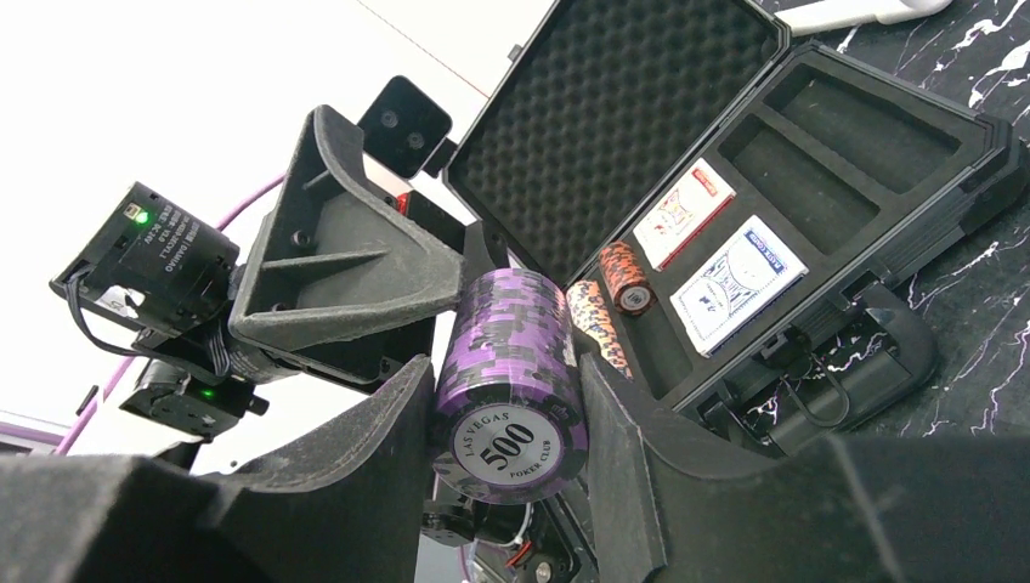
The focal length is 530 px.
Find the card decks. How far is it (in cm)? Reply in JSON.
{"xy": [737, 283], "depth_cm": 37.4}
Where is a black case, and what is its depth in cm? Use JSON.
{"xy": [973, 135], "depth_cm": 29.0}
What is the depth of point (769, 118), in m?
0.425
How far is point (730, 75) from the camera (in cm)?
48.1
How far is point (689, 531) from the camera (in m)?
0.059
